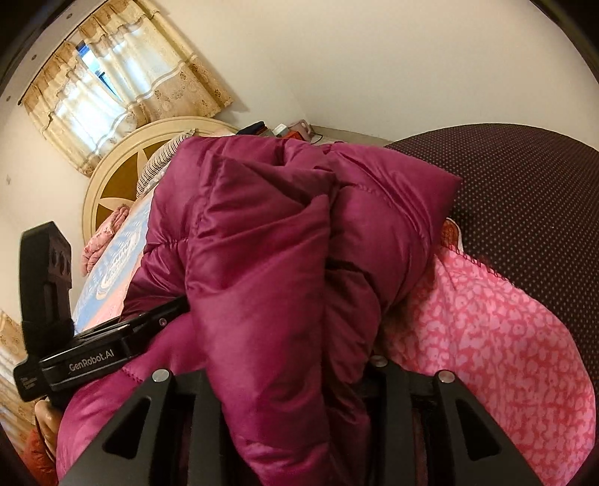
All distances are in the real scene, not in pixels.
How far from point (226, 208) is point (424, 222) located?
0.095 metres

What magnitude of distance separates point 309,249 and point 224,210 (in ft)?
0.106

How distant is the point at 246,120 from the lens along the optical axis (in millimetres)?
1677

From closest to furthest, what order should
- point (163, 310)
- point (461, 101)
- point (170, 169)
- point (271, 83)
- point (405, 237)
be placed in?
point (405, 237)
point (163, 310)
point (170, 169)
point (461, 101)
point (271, 83)

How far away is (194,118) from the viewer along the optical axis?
1433 millimetres

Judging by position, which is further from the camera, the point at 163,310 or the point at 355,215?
the point at 163,310

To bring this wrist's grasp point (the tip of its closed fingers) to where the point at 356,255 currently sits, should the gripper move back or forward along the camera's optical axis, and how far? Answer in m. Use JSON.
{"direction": "back", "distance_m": 0.036}

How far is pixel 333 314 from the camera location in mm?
79

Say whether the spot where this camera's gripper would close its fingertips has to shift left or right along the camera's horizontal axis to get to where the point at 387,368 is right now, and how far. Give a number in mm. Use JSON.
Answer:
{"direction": "right", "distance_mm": 30}

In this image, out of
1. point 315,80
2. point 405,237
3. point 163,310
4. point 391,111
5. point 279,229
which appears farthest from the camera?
point 315,80

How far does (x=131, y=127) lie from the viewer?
1258 mm

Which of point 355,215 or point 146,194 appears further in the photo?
point 146,194

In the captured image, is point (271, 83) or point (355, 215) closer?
point (355, 215)

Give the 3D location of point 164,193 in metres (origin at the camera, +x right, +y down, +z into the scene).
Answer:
(-0.110, -0.053, 0.155)

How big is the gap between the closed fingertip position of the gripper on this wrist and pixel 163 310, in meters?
0.092

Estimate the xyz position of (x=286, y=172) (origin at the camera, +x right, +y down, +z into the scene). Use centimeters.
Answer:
(-0.7, -3.8, 9.3)

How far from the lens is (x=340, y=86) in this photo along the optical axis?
3.626 feet

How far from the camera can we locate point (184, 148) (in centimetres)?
14.9

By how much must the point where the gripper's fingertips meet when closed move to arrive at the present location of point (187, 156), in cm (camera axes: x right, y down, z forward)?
(-8.7, -11.5, 1.6)

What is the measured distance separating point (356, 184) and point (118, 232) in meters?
1.599

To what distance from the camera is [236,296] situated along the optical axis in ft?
0.216

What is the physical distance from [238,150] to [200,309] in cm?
11.8

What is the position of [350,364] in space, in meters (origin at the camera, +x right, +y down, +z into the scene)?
(0.016, 0.035, 0.071)

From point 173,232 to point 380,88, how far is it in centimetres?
121.5

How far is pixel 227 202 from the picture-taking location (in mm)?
76

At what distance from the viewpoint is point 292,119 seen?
1.800m

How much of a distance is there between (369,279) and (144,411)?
9.8 centimetres
